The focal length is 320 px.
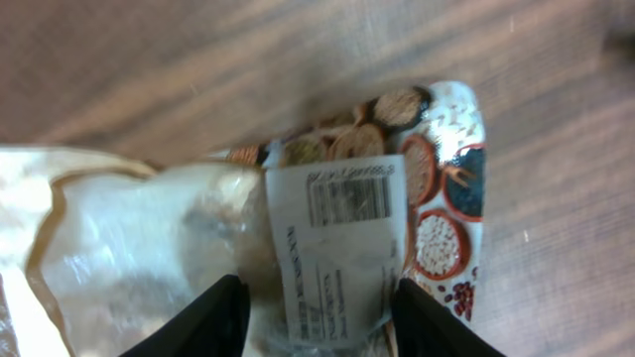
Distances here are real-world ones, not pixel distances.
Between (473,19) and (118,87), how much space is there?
0.12 metres

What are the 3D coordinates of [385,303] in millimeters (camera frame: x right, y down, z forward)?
(19, 36, 94)

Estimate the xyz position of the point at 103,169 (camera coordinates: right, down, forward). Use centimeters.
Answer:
(-8.3, -0.4, 12.3)

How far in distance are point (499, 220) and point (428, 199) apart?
0.133ft

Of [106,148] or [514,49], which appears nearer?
[514,49]

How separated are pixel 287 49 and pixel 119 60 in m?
0.06

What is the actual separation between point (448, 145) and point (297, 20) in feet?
0.21

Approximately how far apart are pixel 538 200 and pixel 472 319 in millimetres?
52

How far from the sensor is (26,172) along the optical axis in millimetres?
127

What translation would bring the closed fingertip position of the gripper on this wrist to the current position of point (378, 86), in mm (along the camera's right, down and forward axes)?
(21, -65, 14)

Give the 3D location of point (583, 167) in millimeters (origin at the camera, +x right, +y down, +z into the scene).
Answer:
(90, -4, 109)

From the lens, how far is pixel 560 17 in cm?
9.9

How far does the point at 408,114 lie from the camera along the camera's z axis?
0.308ft

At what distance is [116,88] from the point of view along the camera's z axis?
11.8cm

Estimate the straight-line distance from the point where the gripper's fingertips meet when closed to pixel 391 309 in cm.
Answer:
2.3

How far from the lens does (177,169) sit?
118 millimetres

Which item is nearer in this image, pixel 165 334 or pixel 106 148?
pixel 165 334

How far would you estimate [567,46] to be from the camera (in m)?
0.10

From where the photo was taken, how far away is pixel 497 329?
12.6 cm

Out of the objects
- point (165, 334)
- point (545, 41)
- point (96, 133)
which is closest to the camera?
point (165, 334)

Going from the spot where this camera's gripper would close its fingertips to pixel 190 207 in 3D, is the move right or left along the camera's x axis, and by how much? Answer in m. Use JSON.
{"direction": "left", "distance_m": 0.042}

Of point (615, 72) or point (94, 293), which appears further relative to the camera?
point (94, 293)

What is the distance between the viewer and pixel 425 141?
0.09 meters

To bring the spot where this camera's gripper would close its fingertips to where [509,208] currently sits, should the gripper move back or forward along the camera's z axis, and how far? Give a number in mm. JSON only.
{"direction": "forward", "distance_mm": 19}

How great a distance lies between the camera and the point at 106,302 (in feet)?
0.40

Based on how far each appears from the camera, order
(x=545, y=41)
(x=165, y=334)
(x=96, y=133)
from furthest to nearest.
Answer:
1. (x=96, y=133)
2. (x=545, y=41)
3. (x=165, y=334)

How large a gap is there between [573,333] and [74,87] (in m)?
0.21
